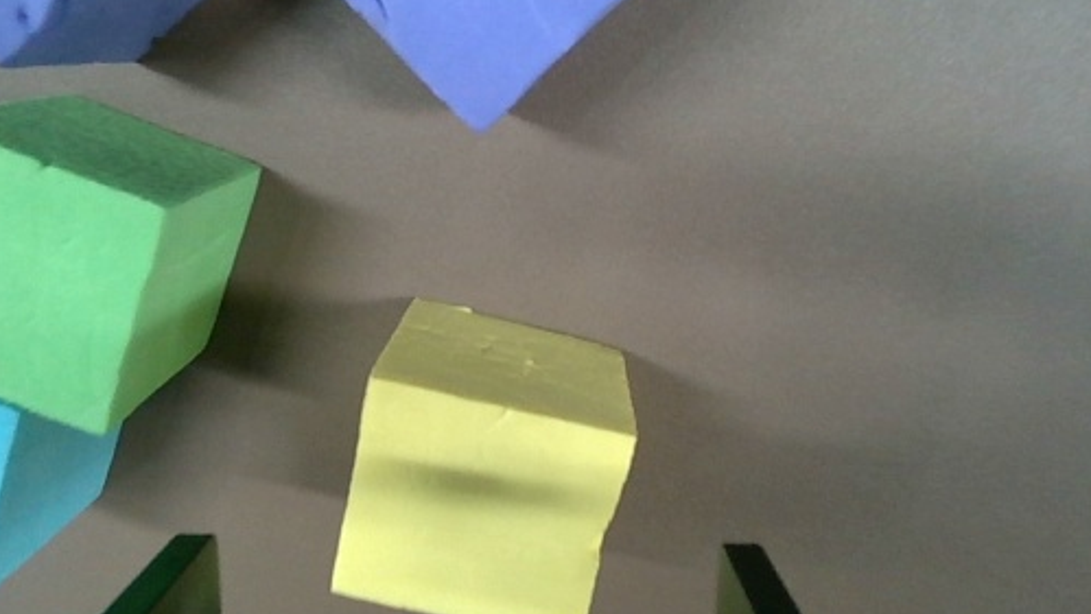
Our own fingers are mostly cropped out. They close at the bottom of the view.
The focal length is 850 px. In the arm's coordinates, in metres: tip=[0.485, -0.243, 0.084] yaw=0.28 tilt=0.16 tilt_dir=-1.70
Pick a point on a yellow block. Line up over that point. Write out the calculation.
Yellow block: at (488, 473)
Spot straight below the gripper: (487, 497)
Offset right in the image ≈ 0.001 m
Offset up in the image ≈ 0.006 m
Image right, in the arm's axes = (cos(yaw), sin(yaw)) = (cos(0.28), sin(0.28)) = (0.961, 0.276)
Image up, in the arm's axes = (-sin(yaw), cos(yaw)) = (-0.276, 0.961)
Move = offset right * image right + offset up * image up = 0.001 * (0.961, 0.276) + 0.006 * (-0.276, 0.961) = (-0.001, 0.006) m
Target = tip + move = (0.485, -0.243) + (-0.001, 0.006) = (0.484, -0.237) m
Length of the move = sqrt((-0.001)^2 + 0.006^2) = 0.006 m
Lined up before moving (within 0.02 m)? 0.006 < 0.02, so yes
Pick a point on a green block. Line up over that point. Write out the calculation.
Green block: at (60, 258)
Spot straight below the gripper: (487, 497)
Offset right in the image ≈ -0.094 m
Offset up in the image ≈ 0.058 m
Image right, in the arm's axes = (cos(yaw), sin(yaw)) = (cos(0.28), sin(0.28)) = (0.961, 0.276)
Image up, in the arm's axes = (-sin(yaw), cos(yaw)) = (-0.276, 0.961)
Move = offset right * image right + offset up * image up = -0.094 * (0.961, 0.276) + 0.058 * (-0.276, 0.961) = (-0.106, 0.030) m
Target = tip + move = (0.485, -0.243) + (-0.106, 0.030) = (0.379, -0.213) m
Length of the move = sqrt((-0.106)^2 + 0.030^2) = 0.110 m
Lined up before moving (within 0.02 m)? 0.110 >= 0.02, so no
